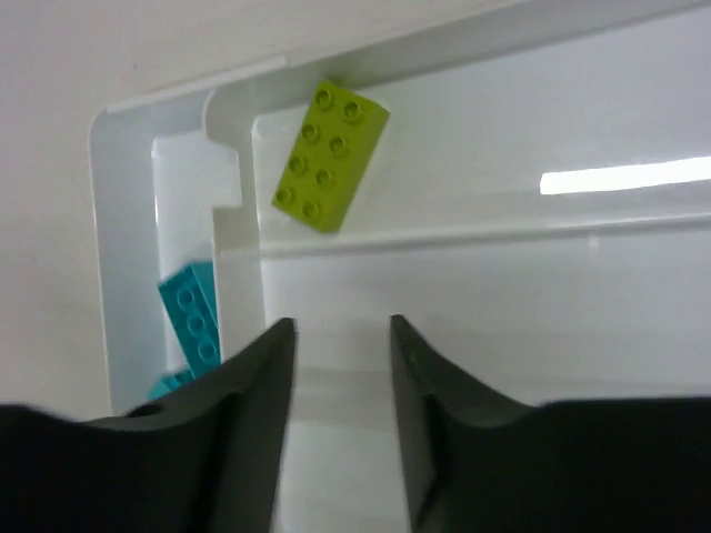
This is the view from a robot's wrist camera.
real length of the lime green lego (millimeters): 61
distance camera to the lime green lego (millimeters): 196
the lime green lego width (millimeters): 35
